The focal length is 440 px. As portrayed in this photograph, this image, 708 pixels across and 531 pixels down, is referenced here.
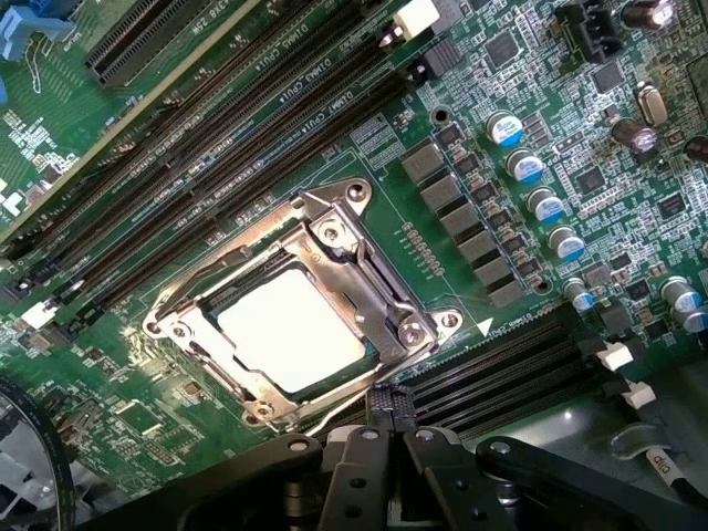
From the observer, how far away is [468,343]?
6.12 inches

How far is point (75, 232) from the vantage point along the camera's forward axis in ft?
0.468

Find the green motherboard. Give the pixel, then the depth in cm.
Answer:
[530, 101], 11.6 cm

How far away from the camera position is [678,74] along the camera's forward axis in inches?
4.35

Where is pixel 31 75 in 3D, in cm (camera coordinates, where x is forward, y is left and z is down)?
(12.2, 9.1, -5.5)

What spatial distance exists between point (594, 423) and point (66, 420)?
211mm

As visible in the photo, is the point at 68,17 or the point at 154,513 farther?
the point at 68,17

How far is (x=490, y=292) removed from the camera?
0.139 meters

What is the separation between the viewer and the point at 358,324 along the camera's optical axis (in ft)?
0.475

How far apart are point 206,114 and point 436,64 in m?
0.065

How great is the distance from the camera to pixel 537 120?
0.117m

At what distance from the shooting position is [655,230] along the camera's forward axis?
0.131 meters

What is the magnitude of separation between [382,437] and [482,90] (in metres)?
0.094

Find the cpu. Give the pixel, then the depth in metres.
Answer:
[290, 330], 0.149 metres

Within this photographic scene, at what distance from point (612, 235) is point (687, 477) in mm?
78

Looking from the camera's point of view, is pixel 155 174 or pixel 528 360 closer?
pixel 155 174

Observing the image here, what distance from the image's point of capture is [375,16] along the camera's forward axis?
0.353 feet

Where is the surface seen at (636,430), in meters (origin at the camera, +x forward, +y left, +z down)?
(0.147, -0.097, 0.055)

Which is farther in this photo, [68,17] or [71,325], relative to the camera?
[71,325]
